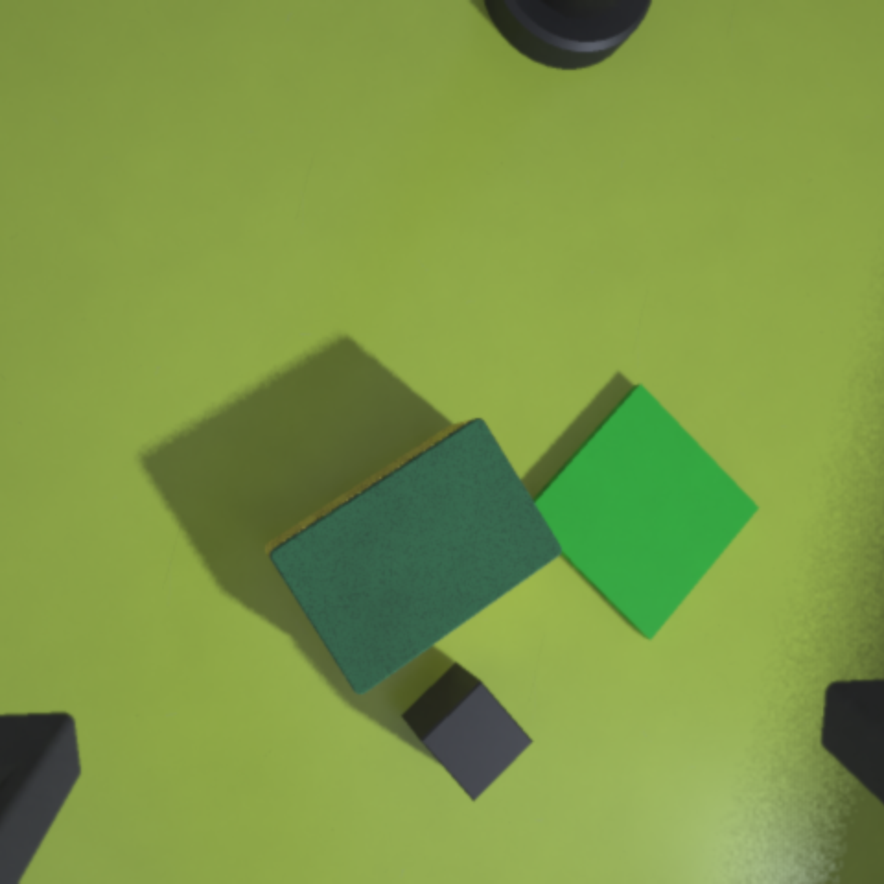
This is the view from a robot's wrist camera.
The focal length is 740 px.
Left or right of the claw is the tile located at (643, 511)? right
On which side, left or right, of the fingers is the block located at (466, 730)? right
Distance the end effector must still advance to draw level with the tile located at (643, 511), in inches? about 11.2 in
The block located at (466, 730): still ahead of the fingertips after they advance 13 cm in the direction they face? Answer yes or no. yes
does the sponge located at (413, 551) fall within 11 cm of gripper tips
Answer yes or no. no
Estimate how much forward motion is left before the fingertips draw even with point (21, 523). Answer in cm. about 23.9 cm
